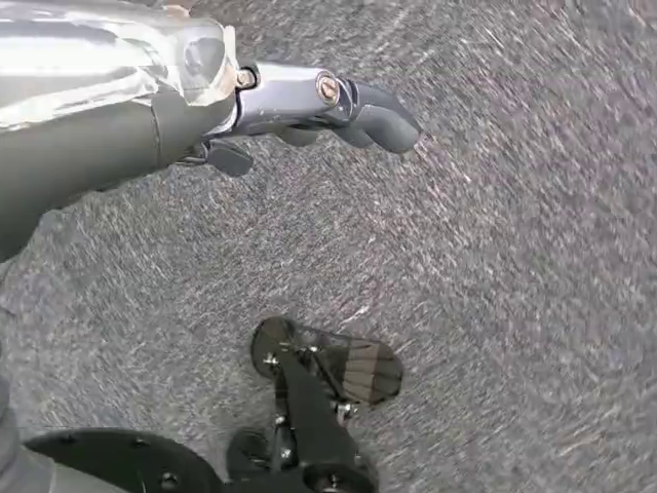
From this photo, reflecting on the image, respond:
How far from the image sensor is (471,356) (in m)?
0.489

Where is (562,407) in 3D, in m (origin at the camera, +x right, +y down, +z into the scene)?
(0.241, 0.167, 0.471)

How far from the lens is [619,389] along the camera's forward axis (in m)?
0.462

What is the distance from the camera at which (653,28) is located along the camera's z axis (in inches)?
18.48

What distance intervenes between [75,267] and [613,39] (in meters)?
0.694

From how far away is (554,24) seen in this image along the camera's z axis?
487 mm

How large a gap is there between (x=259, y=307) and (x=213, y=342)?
2.95 inches

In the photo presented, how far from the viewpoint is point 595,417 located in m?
0.465

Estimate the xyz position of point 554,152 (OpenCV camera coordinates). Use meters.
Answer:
(0.238, -0.099, 0.482)

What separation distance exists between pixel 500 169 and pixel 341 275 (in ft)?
0.685

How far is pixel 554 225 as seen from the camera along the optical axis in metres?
0.479

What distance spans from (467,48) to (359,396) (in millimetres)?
403

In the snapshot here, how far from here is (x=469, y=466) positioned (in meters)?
0.485

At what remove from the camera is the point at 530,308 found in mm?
480

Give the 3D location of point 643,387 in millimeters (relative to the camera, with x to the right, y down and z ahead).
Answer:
(314, 141, 458)

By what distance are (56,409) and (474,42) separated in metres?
0.703

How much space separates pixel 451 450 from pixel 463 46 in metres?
0.445

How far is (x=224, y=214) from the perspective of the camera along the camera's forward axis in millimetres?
549
